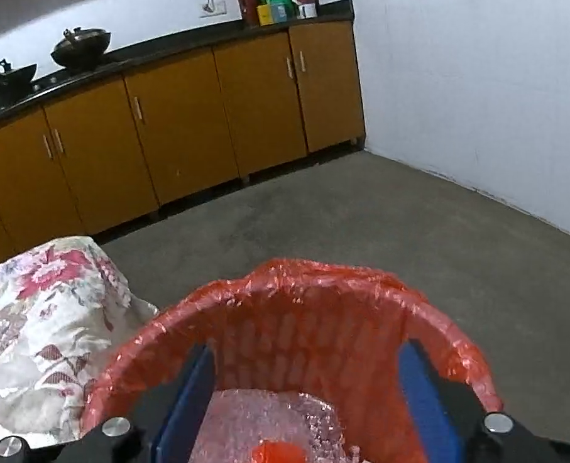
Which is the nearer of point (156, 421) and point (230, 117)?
point (156, 421)

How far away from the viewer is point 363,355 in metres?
0.333

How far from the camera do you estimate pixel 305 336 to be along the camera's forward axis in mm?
353

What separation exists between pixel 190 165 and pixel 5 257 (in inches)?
39.81

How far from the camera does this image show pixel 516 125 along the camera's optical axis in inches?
46.75

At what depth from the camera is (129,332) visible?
0.448m

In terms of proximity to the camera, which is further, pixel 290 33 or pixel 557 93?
pixel 290 33

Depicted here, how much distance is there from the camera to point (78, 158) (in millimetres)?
1509

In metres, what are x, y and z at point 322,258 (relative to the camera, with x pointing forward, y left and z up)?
(1.277, -0.124, -0.089)

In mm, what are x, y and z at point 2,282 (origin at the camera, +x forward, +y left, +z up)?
(445, 409, -66)

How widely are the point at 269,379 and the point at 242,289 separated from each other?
10.3 centimetres

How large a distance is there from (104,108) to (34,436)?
156.0cm

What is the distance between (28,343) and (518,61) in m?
1.475

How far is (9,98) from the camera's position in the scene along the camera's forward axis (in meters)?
1.446

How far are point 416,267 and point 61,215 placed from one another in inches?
58.94

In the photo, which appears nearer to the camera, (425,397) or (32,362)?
(425,397)

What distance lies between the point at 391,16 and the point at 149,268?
1518 mm

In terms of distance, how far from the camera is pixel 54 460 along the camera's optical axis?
0.065 m

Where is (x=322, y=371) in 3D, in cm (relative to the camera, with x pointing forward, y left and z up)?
(36.5, -3.6, -13.8)

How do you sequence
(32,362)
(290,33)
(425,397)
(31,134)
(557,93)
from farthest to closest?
1. (290,33)
2. (31,134)
3. (557,93)
4. (32,362)
5. (425,397)

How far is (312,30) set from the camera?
1.734 metres

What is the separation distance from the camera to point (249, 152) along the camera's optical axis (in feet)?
6.111

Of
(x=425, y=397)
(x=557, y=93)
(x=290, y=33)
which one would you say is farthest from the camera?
(x=290, y=33)
